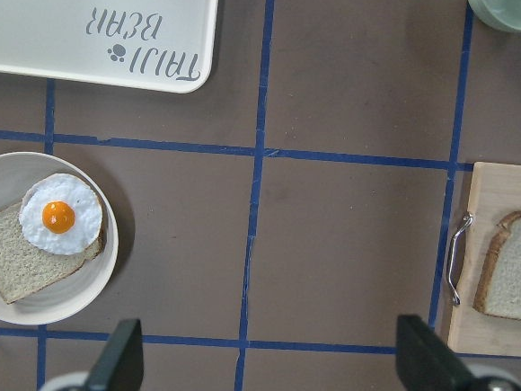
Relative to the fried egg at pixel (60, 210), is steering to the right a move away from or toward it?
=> away from
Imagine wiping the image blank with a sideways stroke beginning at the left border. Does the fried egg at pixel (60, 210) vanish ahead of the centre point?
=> yes
